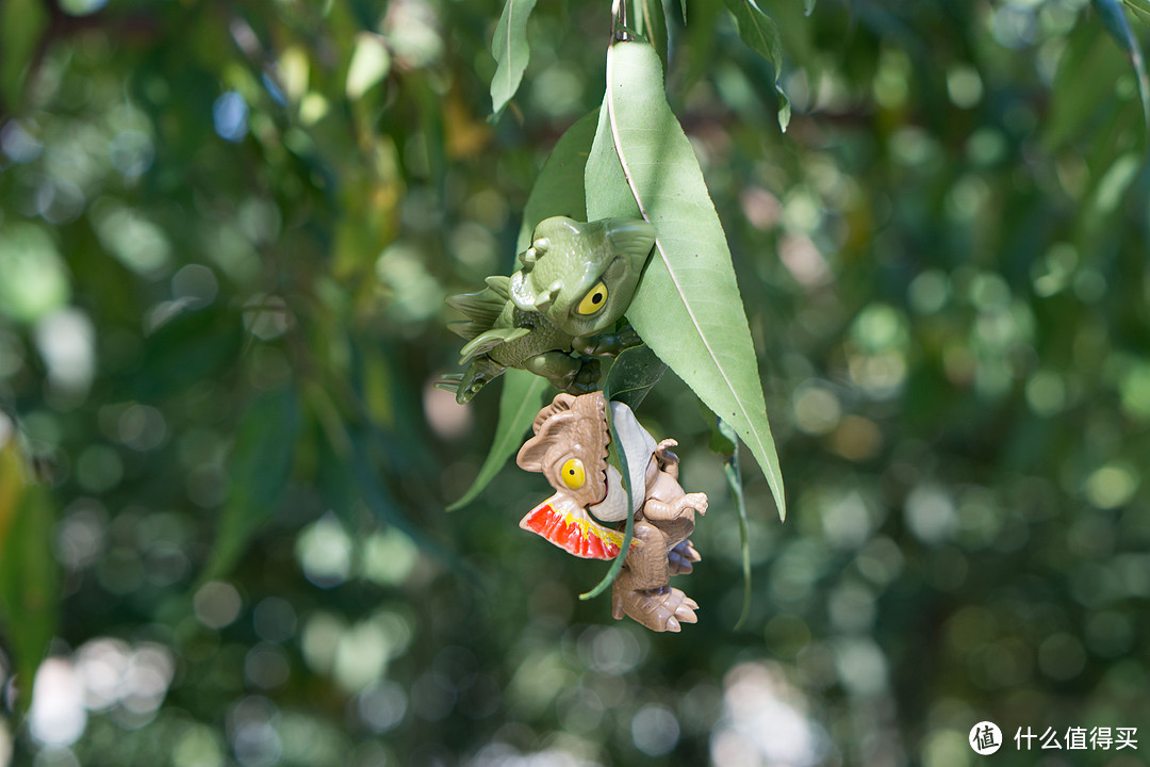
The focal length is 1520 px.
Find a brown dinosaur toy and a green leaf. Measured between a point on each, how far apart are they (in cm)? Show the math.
Brown dinosaur toy: at (606, 501), depth ≈ 31.5 cm
Green leaf: at (682, 254), depth ≈ 29.5 cm
Offset in the image plane ≈ 5.2 cm
Depth offset = 31.5 − 29.5 = 2.0 cm
Straight-line distance = √(offset in the image plane² + depth offset²) = √(5.2² + 2.0²) = 5.6 cm
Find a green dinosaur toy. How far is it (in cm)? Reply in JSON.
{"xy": [554, 306], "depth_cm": 29.6}
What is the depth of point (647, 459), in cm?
30.9
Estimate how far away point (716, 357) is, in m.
0.288
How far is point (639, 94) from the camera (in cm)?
30.5
